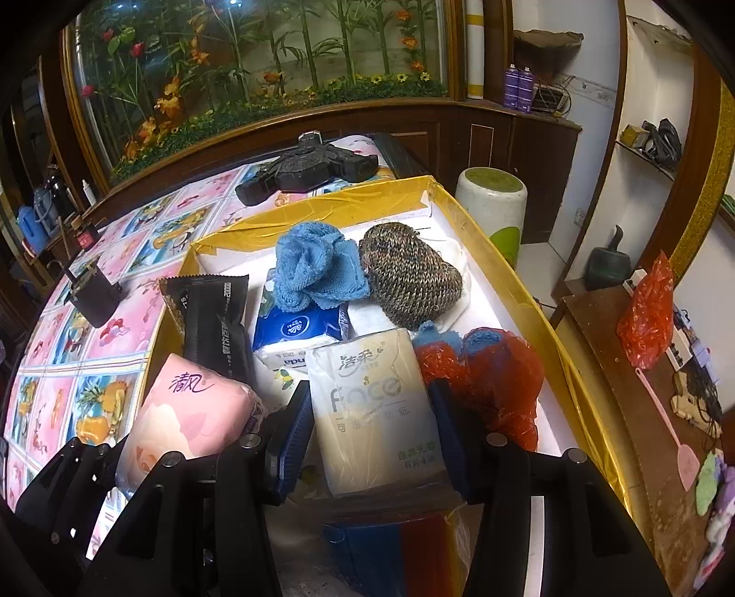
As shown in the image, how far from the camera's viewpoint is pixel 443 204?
228mm

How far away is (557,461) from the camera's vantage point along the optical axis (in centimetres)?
6.4

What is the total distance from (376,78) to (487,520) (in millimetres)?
1335

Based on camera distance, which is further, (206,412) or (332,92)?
(332,92)

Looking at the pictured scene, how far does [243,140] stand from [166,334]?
3.633 ft

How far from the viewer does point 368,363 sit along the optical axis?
109 millimetres

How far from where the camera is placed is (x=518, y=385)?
0.323 feet

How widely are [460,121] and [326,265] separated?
4.003ft

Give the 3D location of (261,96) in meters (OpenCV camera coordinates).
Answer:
(-0.457, -0.909, 0.862)

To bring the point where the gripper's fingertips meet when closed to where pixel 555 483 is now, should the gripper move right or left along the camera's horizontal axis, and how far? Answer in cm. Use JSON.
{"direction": "right", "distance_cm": 5.0}

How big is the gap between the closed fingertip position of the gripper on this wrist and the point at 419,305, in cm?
4.8

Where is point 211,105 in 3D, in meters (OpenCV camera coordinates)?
(-0.678, -0.886, 0.821)

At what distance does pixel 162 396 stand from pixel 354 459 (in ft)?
0.275

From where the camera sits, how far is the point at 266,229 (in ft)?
0.783

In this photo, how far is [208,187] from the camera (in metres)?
0.466

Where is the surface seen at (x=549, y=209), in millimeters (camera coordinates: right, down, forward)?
(925, -556, 1221)

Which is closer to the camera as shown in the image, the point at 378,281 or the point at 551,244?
the point at 378,281

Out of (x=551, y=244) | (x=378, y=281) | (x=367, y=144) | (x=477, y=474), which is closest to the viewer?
(x=477, y=474)

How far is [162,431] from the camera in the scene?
83 mm

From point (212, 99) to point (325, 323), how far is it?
1.285 metres

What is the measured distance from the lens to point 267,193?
1.161 feet

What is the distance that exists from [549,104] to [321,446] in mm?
1501

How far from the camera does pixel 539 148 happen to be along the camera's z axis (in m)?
0.961

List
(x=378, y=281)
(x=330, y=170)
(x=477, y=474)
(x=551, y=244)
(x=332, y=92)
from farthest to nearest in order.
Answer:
(x=551, y=244) > (x=332, y=92) > (x=330, y=170) > (x=378, y=281) > (x=477, y=474)

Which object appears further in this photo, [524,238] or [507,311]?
[524,238]

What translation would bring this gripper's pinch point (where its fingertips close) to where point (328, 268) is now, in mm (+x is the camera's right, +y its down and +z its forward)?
(-26, -63, 28)

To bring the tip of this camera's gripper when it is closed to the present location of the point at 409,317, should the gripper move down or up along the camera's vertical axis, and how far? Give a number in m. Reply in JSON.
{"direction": "up", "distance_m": 0.036}
